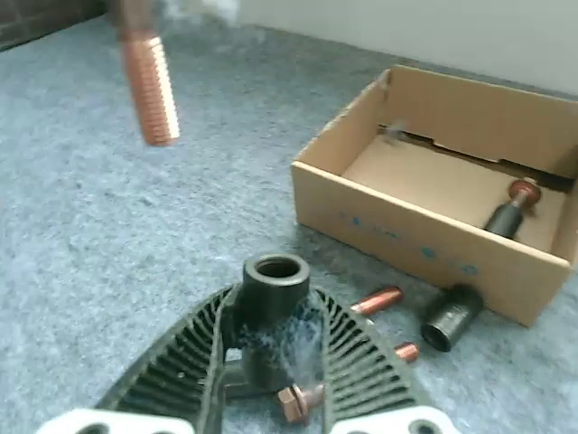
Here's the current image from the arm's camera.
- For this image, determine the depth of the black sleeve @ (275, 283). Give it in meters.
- 0.10 meters
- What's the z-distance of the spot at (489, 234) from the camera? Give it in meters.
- 0.20 meters
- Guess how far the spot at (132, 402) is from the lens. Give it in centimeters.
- 8 centimeters
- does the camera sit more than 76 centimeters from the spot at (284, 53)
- no
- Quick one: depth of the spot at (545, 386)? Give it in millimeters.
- 194 millimeters
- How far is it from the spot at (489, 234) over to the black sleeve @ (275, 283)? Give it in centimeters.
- 14 centimeters
